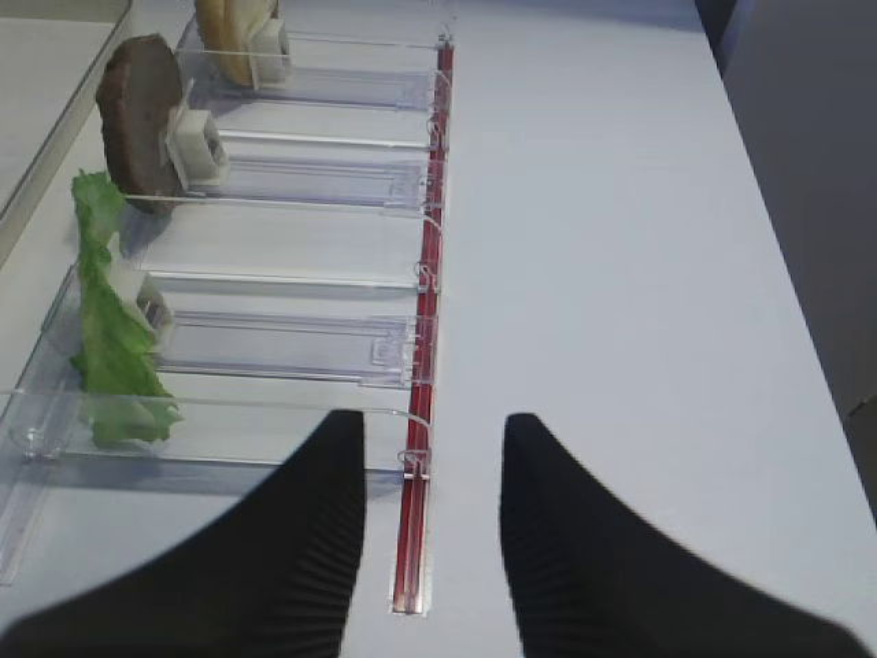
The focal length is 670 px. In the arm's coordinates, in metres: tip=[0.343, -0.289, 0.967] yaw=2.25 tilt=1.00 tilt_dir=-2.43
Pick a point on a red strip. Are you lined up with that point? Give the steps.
Red strip: pixel (415, 490)
Spot straight below the gripper: (459, 628)
Gap right in the picture ≈ -0.018 m
Gap up in the picture ≈ 0.056 m
Picture right, in the arm's axes = (cos(yaw), sin(yaw)) = (cos(2.25), sin(2.25)) = (-0.628, 0.778)
Picture up, in the arm's axes = (-sin(yaw), cos(yaw)) = (-0.778, -0.628)
Move = gap right × picture right + gap up × picture up = -0.018 × (-0.628, 0.778) + 0.056 × (-0.778, -0.628) = (-0.032, -0.049) m
Target = tip + move = (0.343, -0.289) + (-0.032, -0.049) = (0.311, -0.338) m
Distance to move = √((-0.032)² + (-0.049)²) = 0.059 m
Lined up (within 0.02 m)? 0.059 ≥ 0.02, so no
